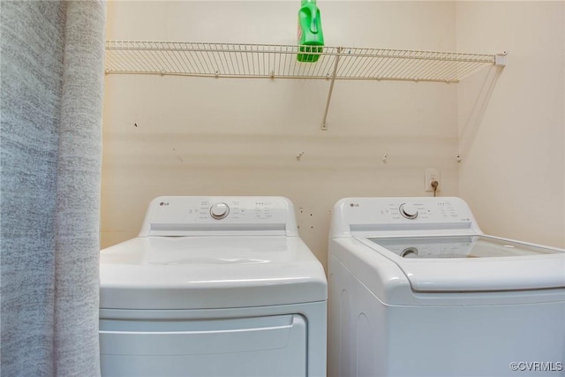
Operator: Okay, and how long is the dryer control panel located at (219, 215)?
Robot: 0.54m.
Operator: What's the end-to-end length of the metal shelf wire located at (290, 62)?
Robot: 1.73m.
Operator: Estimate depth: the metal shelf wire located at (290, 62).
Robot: 1.33m.
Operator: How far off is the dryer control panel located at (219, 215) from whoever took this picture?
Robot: 1.09m.
